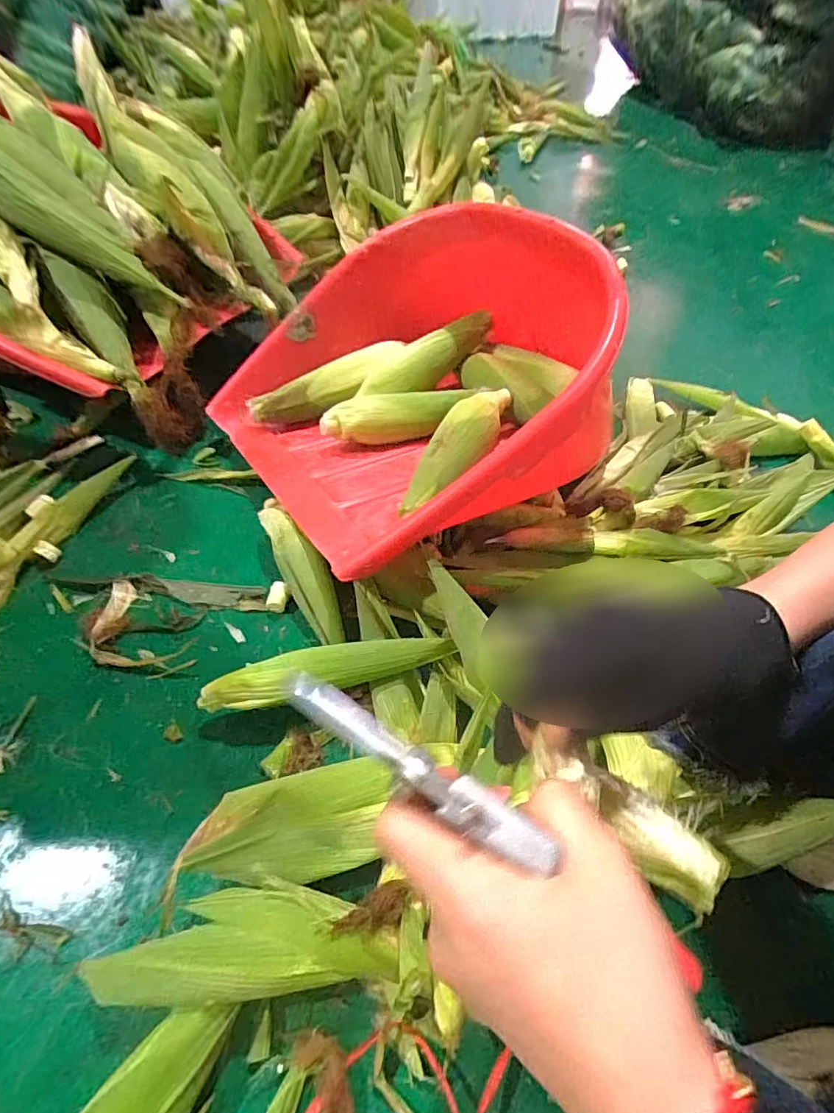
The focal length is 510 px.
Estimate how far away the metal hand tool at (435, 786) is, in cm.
18.4
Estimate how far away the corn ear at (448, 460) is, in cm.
61.7
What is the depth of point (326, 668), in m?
0.47
